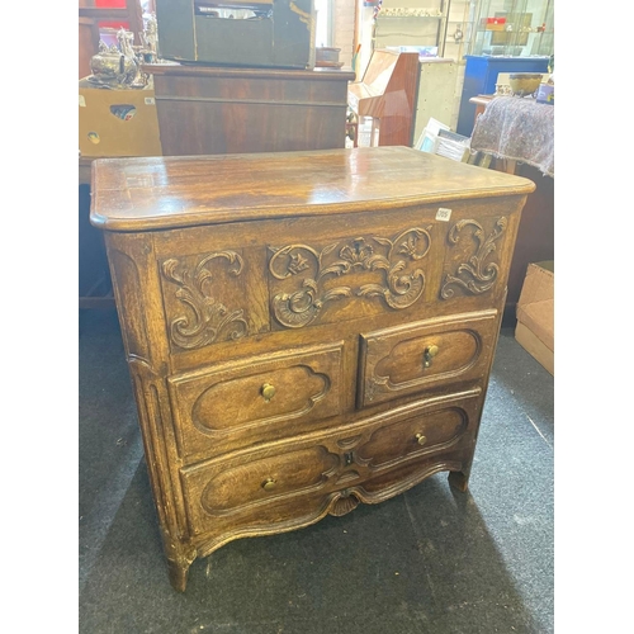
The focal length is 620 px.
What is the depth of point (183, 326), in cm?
113.8
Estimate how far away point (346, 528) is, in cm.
160.7
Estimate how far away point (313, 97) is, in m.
1.68
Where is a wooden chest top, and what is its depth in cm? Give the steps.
Position in the image: (280, 185)
Endpoints: (94, 193), (528, 181)
Size in the image = √((528 - 94)² + (193 - 181)²) = 434 px
Real size ≈ 87.8 cm
Depth = focal length · real size / size in the image = 620 · 87.8 / 434 = 125.4 cm
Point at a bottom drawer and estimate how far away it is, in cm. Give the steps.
Position in the image: (329, 467)
Endpoints: (189, 512), (478, 421)
Size in the image = √((478 - 189)² + (512 - 421)²) = 303 px
Real size ≈ 71.3 cm
Depth = focal length · real size / size in the image = 620 · 71.3 / 303 = 145.9 cm
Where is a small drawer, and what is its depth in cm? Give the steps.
Position in the image: (255, 398)
Endpoints: (175, 424), (341, 373)
Size in the image = √((341 - 175)² + (424 - 373)²) = 174 px
Real size ≈ 35.9 cm
Depth = focal length · real size / size in the image = 620 · 35.9 / 174 = 127.9 cm
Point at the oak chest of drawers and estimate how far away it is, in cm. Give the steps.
Position in the image: (304, 326)
Endpoints: (148, 459), (491, 170)
Size in the image = √((491 - 148)² + (459 - 170)²) = 449 px
Real size ≈ 92.8 cm
Depth = focal length · real size / size in the image = 620 · 92.8 / 449 = 128.1 cm
